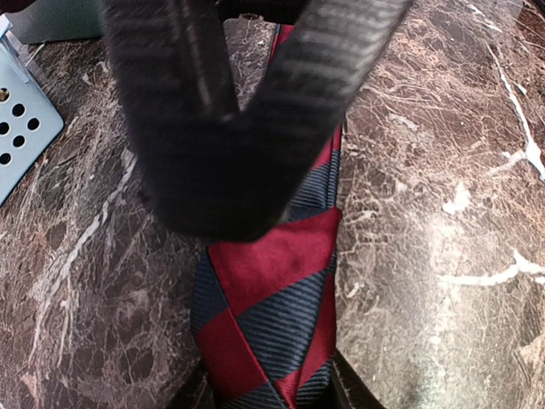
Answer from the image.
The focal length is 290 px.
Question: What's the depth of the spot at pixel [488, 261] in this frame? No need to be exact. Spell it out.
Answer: four inches

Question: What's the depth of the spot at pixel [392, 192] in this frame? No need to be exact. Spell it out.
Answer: five inches

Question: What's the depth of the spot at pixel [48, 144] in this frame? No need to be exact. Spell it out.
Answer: six inches

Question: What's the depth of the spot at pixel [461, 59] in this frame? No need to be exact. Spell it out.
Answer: six inches

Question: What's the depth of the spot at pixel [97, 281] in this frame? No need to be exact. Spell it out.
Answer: five inches

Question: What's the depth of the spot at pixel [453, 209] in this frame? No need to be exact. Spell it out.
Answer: four inches

